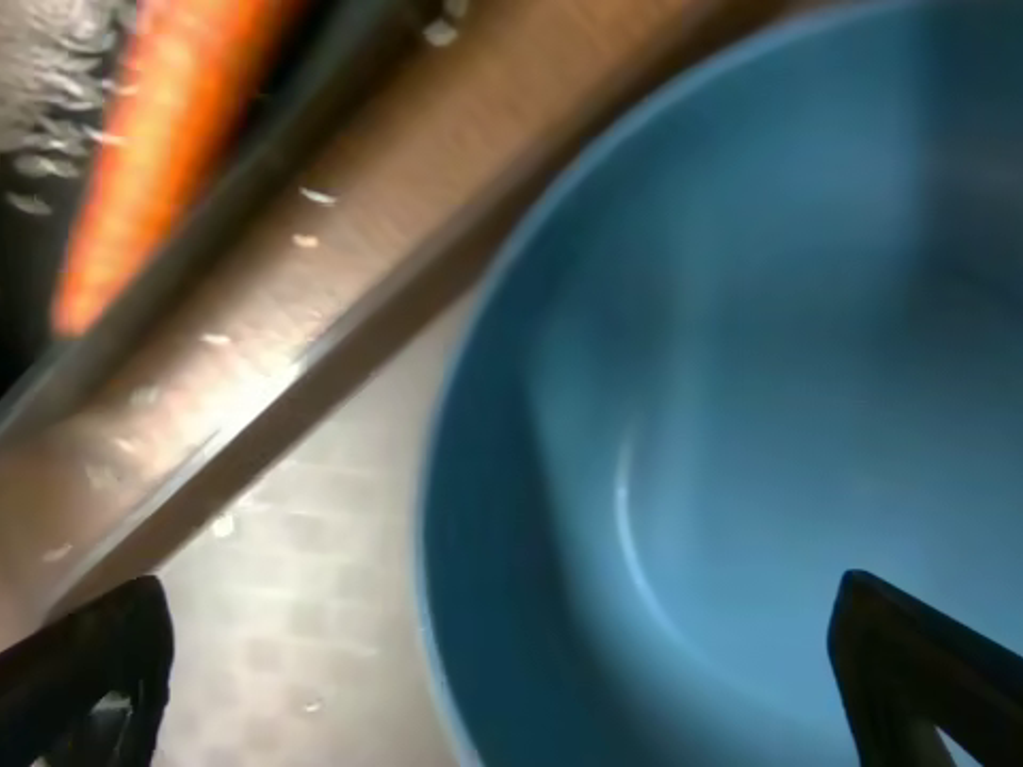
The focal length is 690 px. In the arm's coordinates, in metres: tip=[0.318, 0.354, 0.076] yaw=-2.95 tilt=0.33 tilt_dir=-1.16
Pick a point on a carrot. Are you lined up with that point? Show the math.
Carrot: pixel (201, 50)
Going straight down, the gripper lands at: (530, 486)
Gap right in the image ≈ -0.074 m
Gap up in the image ≈ 0.102 m
Image right, in the arm's axes = (cos(yaw), sin(yaw)) = (cos(-2.95), sin(-2.95)) = (-0.982, -0.190)
Image up, in the arm's axes = (-sin(yaw), cos(yaw)) = (0.190, -0.982)
Move = gap right · image right + gap up · image up = -0.074 · (-0.982, -0.190) + 0.102 · (0.190, -0.982) = (0.092, -0.086) m
Goal = tip + move = (0.318, 0.354) + (0.092, -0.086) = (0.410, 0.268) m
Length of the move = √(0.092² + (-0.086)²) = 0.126 m
Lined up (within 0.02 m)? 0.126 ≥ 0.02, so no
